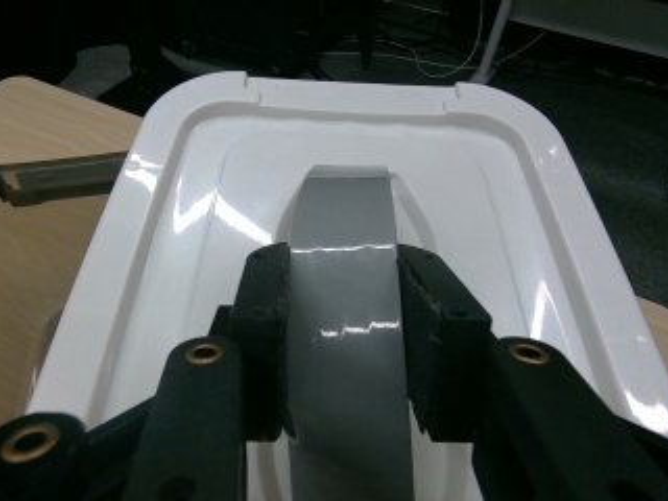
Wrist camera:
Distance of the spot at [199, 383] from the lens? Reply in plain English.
Maybe 2.5 inches.

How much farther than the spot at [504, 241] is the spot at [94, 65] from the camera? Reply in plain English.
About 58.2 inches.

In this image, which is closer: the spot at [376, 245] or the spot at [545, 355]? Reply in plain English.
The spot at [545, 355] is closest.

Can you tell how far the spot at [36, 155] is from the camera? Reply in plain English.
Depth: 18.3 inches.

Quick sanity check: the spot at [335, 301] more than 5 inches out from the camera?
no

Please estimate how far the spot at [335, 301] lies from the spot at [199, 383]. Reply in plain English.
That's roughly 1.5 inches.

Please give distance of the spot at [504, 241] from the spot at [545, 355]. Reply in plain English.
Approximately 5.3 inches.

